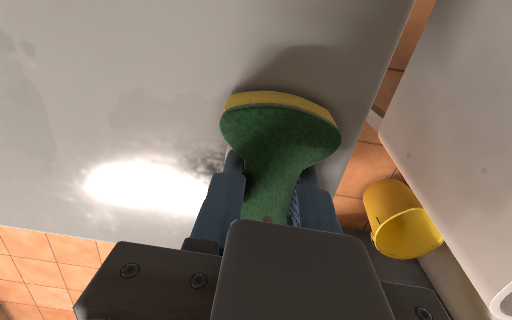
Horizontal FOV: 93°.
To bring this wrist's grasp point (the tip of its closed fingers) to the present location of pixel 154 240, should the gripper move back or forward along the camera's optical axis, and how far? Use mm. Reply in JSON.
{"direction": "forward", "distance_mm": 53}

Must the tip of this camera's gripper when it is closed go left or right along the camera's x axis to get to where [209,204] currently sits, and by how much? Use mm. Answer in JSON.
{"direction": "left", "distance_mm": 27}

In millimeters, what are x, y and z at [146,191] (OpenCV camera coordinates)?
(-83, 24, 184)

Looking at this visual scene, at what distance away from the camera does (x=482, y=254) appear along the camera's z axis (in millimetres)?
227

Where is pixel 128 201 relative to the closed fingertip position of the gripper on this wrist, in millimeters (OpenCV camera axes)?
(-107, 24, 32)

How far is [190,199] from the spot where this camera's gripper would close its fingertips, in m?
0.068

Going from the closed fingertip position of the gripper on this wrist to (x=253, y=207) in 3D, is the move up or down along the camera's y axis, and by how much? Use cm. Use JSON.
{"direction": "down", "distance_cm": 2.0}

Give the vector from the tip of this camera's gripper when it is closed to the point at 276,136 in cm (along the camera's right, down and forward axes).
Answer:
(0.2, -2.0, -3.8)

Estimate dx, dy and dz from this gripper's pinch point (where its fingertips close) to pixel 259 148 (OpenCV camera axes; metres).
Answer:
(-0.006, -0.014, -0.034)

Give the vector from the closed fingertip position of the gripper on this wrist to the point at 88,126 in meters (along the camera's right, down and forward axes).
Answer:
(-0.117, -0.030, 0.002)

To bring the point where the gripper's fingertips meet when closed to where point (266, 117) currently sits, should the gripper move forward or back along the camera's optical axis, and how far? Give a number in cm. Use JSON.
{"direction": "back", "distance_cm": 4.2}

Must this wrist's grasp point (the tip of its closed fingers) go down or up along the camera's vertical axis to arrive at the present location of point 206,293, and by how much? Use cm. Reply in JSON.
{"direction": "down", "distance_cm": 2.5}

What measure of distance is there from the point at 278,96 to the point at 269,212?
0.067m

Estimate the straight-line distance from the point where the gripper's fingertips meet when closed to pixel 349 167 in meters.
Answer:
1.073

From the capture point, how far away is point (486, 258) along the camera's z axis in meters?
0.223

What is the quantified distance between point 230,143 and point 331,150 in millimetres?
51

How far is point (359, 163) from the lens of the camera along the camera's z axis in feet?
3.698

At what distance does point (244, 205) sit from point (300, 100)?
68 mm

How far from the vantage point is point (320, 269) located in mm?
47

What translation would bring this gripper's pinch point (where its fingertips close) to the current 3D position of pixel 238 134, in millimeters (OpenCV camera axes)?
(-16, -21, -38)
